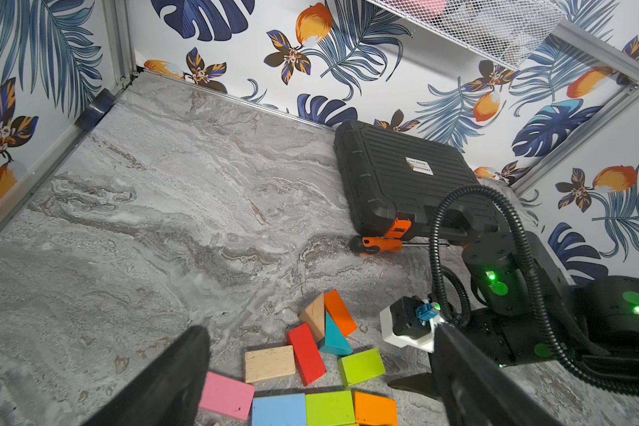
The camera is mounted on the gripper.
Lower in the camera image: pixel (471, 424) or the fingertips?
Pixel (471, 424).

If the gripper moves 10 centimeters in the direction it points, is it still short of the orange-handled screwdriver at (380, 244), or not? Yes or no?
Yes.

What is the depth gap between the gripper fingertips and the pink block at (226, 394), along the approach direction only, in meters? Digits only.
0.102

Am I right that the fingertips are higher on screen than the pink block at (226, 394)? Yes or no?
Yes.

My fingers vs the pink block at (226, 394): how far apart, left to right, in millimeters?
left 103

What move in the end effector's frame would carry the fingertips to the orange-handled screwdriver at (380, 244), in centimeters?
right 10.5, then down 21.5, then forward 32.8

